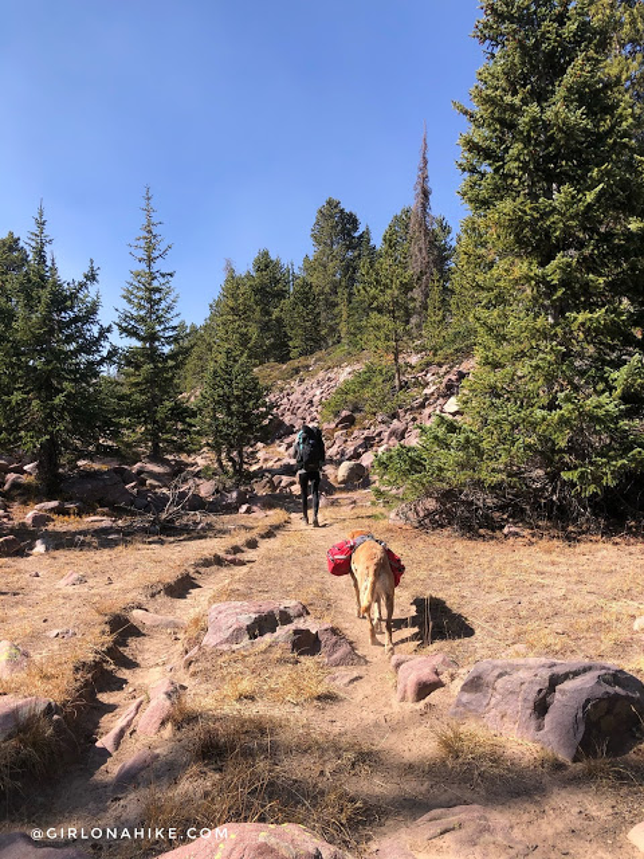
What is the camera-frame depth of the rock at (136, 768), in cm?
330.1
